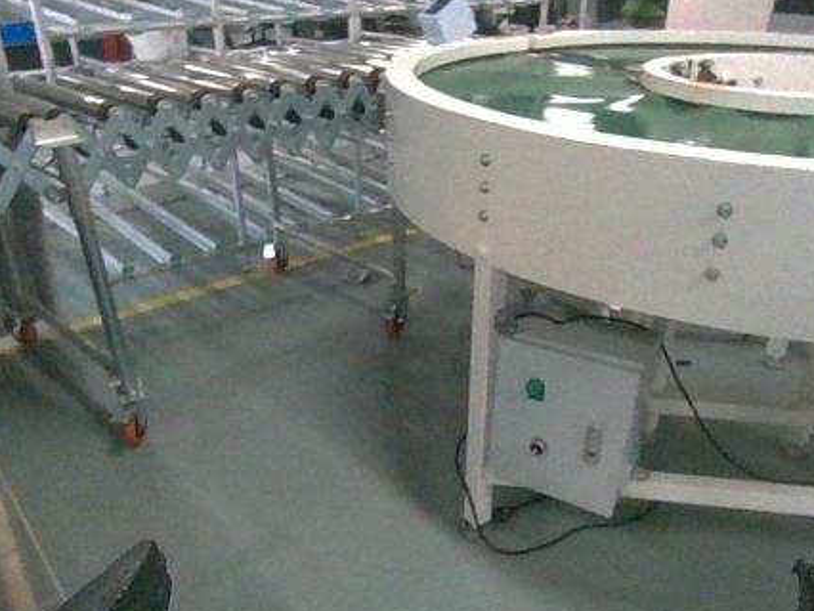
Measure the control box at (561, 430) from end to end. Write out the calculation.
Physical span ~ 33.2 cm
Edge pixels: (549, 494), (582, 322)
Span in the image = sqrt((582 - 549)**2 + (494 - 322)**2) = 175 px
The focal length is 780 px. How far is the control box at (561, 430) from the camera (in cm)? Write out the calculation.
Depth = focal length * physical span / span in the image = 780 * 33.2 / 175 = 148.0 cm
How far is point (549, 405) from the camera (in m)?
1.37
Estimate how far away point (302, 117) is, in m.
1.91
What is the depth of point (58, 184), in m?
1.53
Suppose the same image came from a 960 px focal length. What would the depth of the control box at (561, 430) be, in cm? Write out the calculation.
Depth = focal length * physical span / span in the image = 960 * 33.2 / 175 = 182.1 cm
